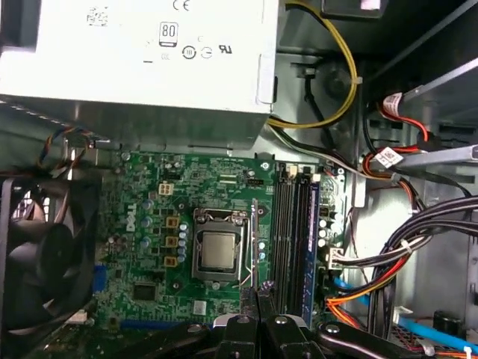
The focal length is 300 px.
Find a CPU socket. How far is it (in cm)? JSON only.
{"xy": [218, 249], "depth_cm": 27.5}
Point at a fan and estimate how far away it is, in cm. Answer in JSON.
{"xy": [37, 255], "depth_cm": 16.5}
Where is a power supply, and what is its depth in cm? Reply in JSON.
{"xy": [135, 52], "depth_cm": 13.9}
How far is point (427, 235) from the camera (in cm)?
22.9
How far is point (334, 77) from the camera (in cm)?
29.5
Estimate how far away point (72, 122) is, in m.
0.195
